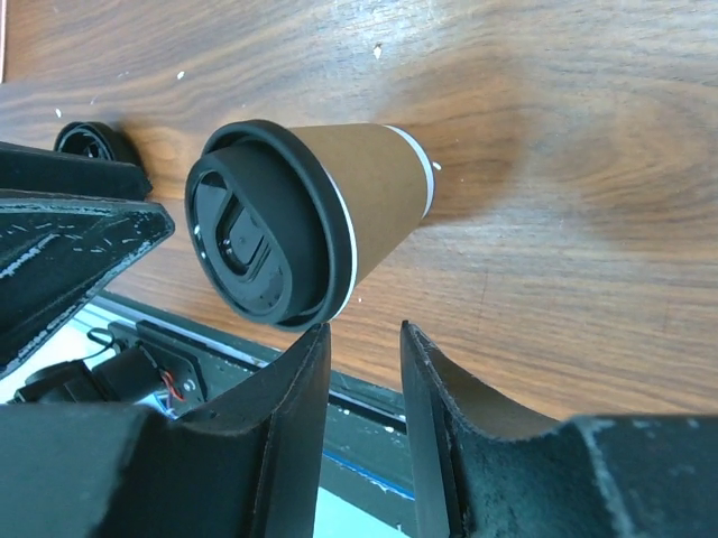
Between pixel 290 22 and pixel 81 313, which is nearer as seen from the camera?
pixel 290 22

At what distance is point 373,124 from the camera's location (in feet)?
0.726

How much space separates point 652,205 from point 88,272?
21.8 cm

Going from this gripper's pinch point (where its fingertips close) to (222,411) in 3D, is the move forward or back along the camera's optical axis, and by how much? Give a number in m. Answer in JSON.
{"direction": "back", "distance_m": 0.074}

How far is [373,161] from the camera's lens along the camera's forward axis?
183mm

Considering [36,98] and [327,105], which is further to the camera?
[36,98]

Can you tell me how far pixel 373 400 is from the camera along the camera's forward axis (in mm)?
344

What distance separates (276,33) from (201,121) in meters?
0.105

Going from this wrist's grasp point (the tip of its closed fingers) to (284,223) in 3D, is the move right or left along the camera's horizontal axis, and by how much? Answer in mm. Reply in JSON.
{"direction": "left", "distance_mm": 27}

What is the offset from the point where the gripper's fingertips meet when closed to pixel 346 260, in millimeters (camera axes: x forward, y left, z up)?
(9, 6, 23)

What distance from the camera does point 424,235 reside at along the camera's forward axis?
25.2 cm

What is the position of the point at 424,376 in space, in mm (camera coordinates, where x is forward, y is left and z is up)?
(96, -12, -22)

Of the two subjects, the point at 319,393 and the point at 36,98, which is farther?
the point at 36,98

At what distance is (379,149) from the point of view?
7.63 inches

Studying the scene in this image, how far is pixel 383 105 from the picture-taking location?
234mm

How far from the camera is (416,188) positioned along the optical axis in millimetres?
211

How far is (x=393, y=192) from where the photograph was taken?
18.9 centimetres

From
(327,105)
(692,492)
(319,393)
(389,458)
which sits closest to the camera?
(692,492)

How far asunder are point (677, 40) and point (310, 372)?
0.564 ft

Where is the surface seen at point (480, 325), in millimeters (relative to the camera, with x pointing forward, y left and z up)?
(254, -65, -29)

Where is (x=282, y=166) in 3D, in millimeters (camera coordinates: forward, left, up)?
(155, 30, 38)

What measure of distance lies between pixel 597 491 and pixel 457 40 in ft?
0.687

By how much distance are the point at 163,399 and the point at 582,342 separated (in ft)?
1.746

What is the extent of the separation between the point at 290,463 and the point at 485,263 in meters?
0.182

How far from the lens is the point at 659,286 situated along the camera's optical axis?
191mm

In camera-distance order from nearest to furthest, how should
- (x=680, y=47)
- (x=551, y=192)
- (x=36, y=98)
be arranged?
(x=680, y=47)
(x=551, y=192)
(x=36, y=98)

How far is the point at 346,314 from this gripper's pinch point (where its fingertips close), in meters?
0.169
